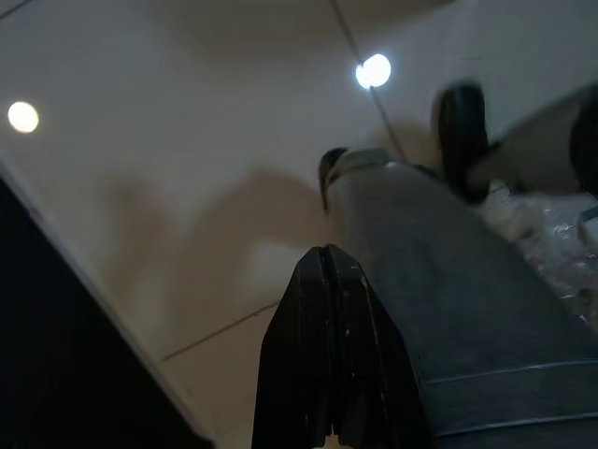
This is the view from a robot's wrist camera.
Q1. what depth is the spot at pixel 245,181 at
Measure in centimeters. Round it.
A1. 60 centimeters

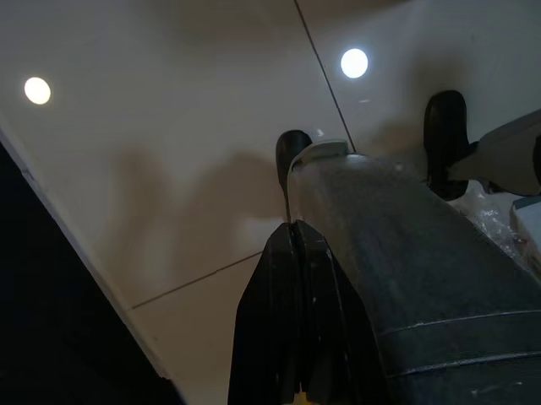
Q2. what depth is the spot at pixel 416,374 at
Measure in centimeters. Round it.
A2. 8 centimeters

